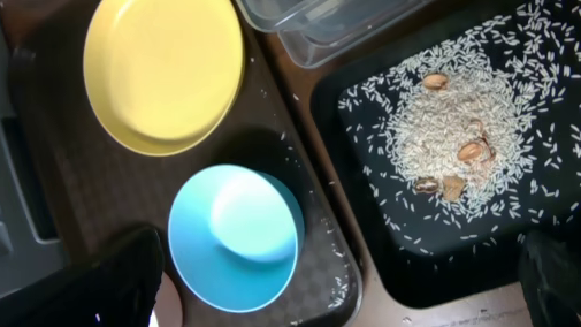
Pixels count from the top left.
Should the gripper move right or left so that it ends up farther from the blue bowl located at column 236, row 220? right
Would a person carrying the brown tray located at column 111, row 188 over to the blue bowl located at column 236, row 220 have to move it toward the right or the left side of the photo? right
